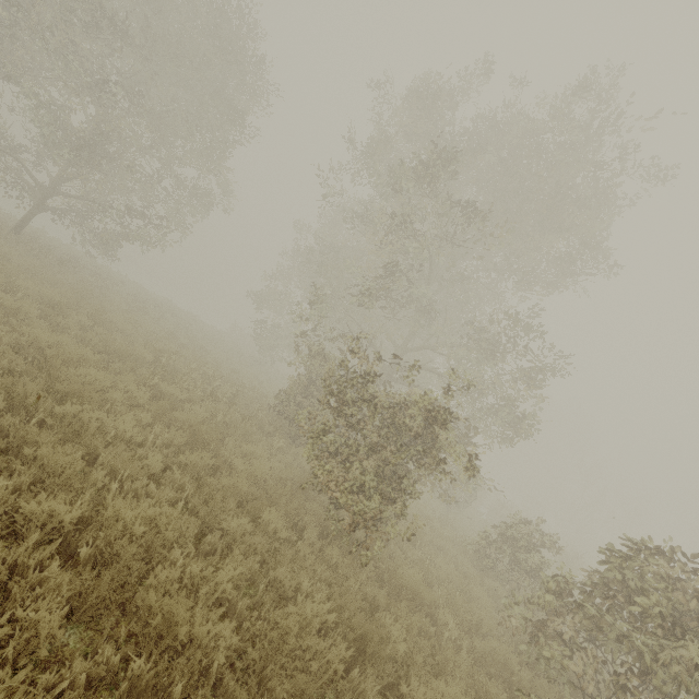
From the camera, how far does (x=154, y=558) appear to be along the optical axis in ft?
12.9

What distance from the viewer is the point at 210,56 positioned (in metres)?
14.2

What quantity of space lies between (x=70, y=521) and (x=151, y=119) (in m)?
19.1

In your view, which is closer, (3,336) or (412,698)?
(412,698)

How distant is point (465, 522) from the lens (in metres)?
16.5

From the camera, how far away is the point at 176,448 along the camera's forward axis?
22.0 feet

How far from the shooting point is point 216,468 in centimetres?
682

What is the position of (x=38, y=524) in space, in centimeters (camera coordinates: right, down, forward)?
(-299, 169, 337)

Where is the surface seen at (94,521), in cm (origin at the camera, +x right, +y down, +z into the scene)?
(-287, 193, 393)

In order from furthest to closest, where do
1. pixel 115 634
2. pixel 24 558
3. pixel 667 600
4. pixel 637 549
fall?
pixel 637 549
pixel 667 600
pixel 115 634
pixel 24 558

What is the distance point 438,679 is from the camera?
436cm

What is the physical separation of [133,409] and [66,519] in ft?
12.8

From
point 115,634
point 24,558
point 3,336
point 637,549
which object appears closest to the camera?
point 24,558

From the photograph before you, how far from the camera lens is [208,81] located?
16.8 meters

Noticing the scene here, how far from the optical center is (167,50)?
48.5 ft

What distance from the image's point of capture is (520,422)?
518 inches

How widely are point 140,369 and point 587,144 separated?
1704 centimetres

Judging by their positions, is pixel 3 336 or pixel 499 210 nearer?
pixel 3 336

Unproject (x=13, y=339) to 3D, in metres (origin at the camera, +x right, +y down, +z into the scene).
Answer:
(-6.86, -0.21, 7.14)

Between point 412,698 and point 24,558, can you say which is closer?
point 24,558

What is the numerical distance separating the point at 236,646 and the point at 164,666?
3.10 ft

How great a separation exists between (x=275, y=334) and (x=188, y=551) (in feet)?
70.0
